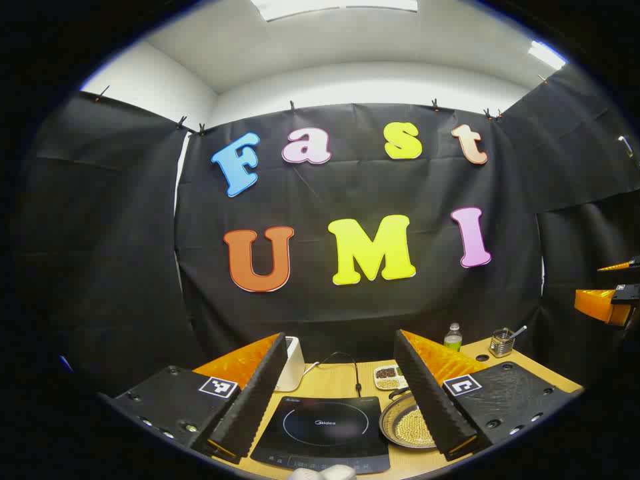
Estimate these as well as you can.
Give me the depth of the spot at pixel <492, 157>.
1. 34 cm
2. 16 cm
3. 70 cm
3

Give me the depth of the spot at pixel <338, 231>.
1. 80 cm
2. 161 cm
1

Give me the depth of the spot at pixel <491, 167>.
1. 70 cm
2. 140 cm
1

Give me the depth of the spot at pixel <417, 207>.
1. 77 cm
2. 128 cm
1

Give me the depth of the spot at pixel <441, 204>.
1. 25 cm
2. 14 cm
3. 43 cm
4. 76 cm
4

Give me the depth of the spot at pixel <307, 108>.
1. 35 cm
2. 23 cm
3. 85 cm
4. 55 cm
3

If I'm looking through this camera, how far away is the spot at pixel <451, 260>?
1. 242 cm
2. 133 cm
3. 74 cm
3

